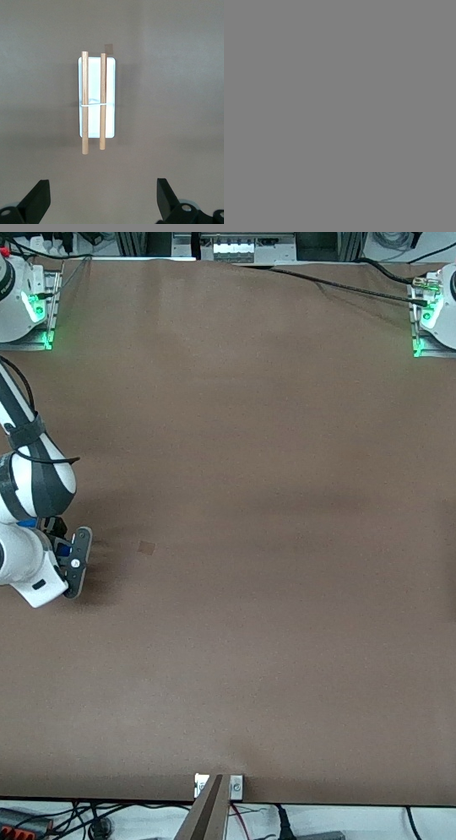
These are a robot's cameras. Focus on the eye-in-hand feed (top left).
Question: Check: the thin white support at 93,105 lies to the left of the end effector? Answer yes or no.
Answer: yes

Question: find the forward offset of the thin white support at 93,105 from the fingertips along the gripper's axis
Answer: approx. 11.4 in

